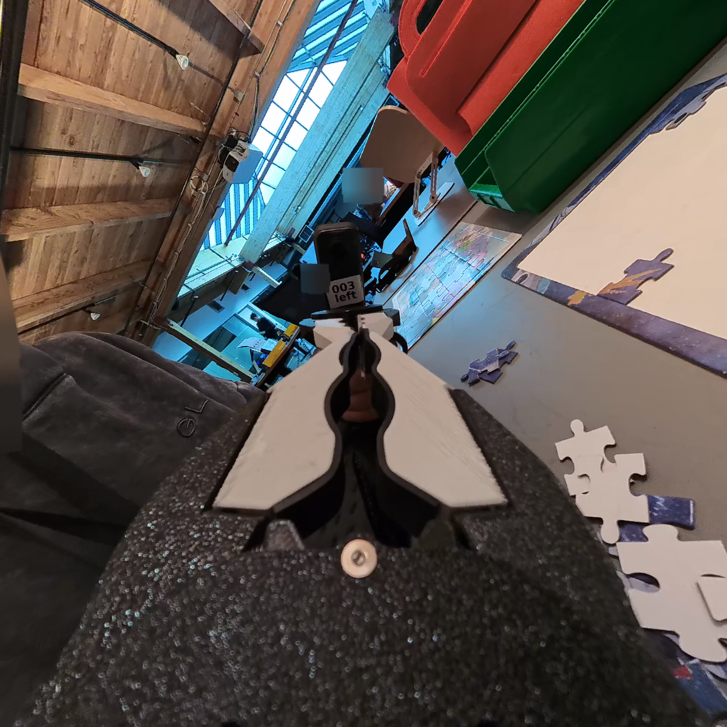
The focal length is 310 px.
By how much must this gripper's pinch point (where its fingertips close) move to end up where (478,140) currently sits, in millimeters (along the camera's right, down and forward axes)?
(185, -344, 338)

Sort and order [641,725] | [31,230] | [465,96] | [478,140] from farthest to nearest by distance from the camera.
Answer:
[31,230] → [465,96] → [478,140] → [641,725]

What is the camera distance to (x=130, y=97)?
3143 millimetres

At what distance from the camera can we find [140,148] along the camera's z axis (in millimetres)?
3677

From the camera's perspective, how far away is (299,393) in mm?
94

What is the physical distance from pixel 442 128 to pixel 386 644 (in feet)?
2.45

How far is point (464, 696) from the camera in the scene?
38 mm

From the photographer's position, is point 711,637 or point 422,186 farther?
point 422,186

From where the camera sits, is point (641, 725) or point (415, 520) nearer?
point (641, 725)

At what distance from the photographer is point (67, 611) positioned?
0.692 feet

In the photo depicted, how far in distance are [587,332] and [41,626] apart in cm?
41.1

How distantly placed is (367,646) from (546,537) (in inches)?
1.50

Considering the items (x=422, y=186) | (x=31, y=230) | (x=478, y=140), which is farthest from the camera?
(x=31, y=230)

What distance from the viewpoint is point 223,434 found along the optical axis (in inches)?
3.16

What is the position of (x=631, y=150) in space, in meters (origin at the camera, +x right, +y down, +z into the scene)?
(0.257, -0.204, 0.292)

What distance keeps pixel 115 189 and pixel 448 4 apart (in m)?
4.82

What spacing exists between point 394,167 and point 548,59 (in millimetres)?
785

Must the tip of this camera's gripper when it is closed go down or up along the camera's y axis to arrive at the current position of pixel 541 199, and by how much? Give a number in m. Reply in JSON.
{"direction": "up", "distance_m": 0.178}

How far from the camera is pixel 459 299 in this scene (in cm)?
41.0

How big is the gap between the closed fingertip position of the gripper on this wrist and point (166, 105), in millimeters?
5150

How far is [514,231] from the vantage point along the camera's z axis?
1.315ft

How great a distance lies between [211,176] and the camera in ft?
15.28

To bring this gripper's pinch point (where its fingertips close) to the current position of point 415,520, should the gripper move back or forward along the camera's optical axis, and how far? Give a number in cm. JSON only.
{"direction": "back", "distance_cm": 8.2}

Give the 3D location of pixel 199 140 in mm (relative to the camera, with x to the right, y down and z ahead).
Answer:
(-2377, -3240, 4428)

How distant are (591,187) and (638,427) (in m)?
0.28

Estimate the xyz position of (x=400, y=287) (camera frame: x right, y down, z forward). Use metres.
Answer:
(0.089, -0.181, 0.732)

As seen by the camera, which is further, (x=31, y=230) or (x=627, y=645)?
(x=31, y=230)
